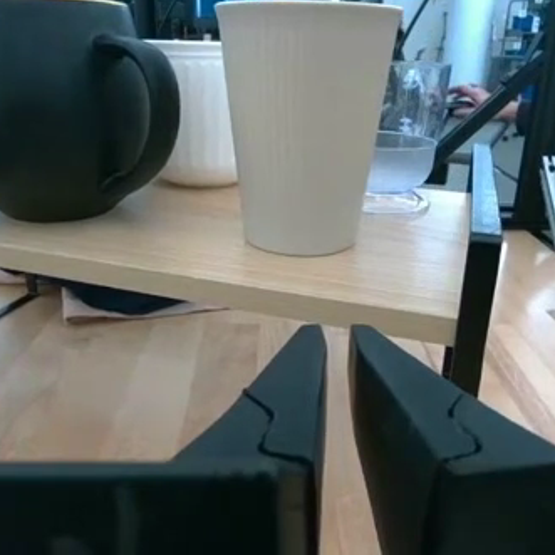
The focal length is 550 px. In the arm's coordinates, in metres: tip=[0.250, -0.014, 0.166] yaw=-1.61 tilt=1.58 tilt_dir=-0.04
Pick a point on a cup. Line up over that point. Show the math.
Cup: pixel (307, 49)
Going straight down, the gripper lands: below the image
Offset right in the image ≈ -0.004 m
Offset up in the image ≈ 0.126 m
Image right, in the arm's axes = (cos(yaw), sin(yaw)) = (cos(-1.61), sin(-1.61)) = (-0.039, -0.999)
Image up, in the arm's axes = (-sin(yaw), cos(yaw)) = (0.999, -0.039)
Move = offset right × image right + offset up × image up = -0.004 × (-0.039, -0.999) + 0.126 × (0.999, -0.039) = (0.126, -0.001) m
Target = tip + move = (0.250, -0.014) + (0.126, -0.001) = (0.376, -0.015) m
Distance to move = √(0.126² + (-0.001)²) = 0.126 m
Already lined up (within 0.02 m)? 0.126 ≥ 0.02, so no
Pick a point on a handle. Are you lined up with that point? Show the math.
Handle: pixel (118, 46)
Going straight down, the gripper lands: below the image
Offset right in the image ≈ -0.089 m
Offset up in the image ≈ 0.165 m
Image right, in the arm's axes = (cos(yaw), sin(yaw)) = (cos(-1.61), sin(-1.61)) = (-0.039, -0.999)
Image up, in the arm's axes = (-sin(yaw), cos(yaw)) = (0.999, -0.039)
Move = offset right × image right + offset up × image up = -0.089 × (-0.039, -0.999) + 0.165 × (0.999, -0.039) = (0.168, 0.082) m
Target = tip + move = (0.250, -0.014) + (0.168, 0.082) = (0.418, 0.068) m
Distance to move = √(0.168² + 0.082²) = 0.187 m
Lined up (within 0.02 m)? 0.187 ≥ 0.02, so no
